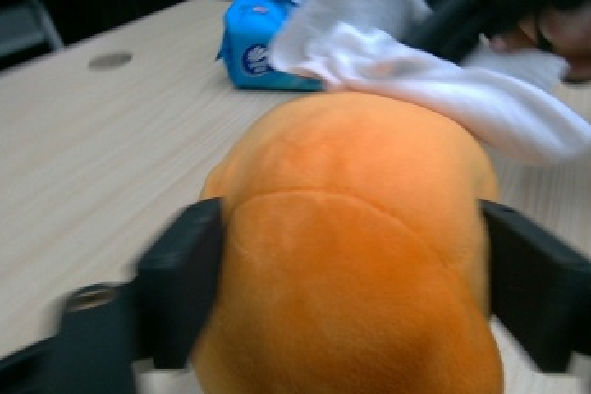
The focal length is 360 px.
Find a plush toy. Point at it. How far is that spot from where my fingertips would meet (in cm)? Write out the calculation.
Where the fingertips would meet: pixel (343, 220), depth ≈ 11.4 cm
Plush toy: pixel (353, 178), depth ≈ 7.6 cm
Ahead = object depth - fingertip depth = 7.6 - 11.4 = -3.8 cm
Right of the fingertips ≈ -0.1 cm
Down from the fingertips ≈ -1.2 cm
Total distance = √(ahead² + right² + down²) = √((-3.8)² + (-0.1)² + (-1.2)²) = 4.0 cm
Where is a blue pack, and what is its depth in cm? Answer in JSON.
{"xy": [253, 17], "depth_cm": 31.2}
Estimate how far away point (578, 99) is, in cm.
32.1
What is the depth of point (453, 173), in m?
0.08
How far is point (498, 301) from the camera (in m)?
0.08
